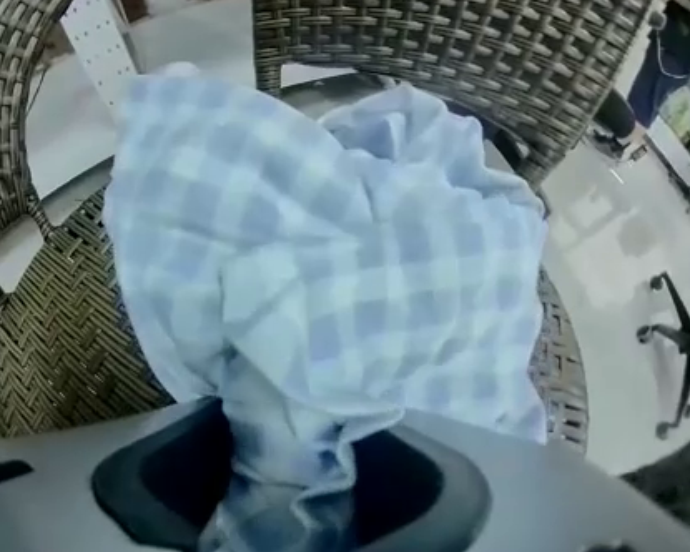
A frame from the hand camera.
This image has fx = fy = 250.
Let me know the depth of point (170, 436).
About 0.049 m

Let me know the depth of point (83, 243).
About 0.114 m

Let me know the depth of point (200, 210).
About 0.074 m

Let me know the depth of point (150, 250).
About 0.070 m

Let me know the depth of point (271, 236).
About 0.080 m

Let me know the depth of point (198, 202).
About 0.074 m

